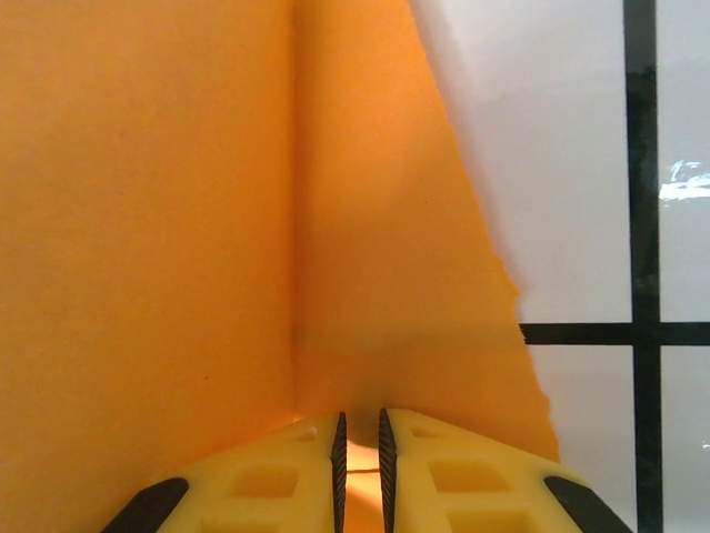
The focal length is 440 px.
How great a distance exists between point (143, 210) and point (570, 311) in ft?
0.225

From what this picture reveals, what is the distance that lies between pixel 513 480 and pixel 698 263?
4.3cm

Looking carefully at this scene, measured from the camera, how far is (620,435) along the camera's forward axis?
7.7 cm

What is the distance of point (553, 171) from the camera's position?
7.2 cm

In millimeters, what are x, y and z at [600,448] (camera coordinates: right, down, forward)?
(44, 33, 78)

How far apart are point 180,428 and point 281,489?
0.018 metres

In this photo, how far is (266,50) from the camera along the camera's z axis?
7.3 centimetres

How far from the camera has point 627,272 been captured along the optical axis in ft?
0.233

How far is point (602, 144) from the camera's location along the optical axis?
6.8 cm

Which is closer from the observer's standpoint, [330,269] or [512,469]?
[512,469]

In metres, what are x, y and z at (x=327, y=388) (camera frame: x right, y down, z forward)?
(-0.006, 0.026, 0.093)

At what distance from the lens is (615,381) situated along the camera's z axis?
7.5 centimetres

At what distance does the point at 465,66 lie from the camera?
0.072 m

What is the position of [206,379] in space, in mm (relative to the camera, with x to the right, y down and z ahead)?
(-23, 18, 69)

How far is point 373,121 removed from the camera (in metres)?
0.078

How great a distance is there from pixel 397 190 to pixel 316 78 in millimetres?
25

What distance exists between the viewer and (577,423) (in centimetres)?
7.9

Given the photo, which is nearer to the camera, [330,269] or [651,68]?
[651,68]

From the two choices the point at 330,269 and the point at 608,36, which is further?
the point at 330,269

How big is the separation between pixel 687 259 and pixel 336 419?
6.6 centimetres

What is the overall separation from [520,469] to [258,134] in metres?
0.068
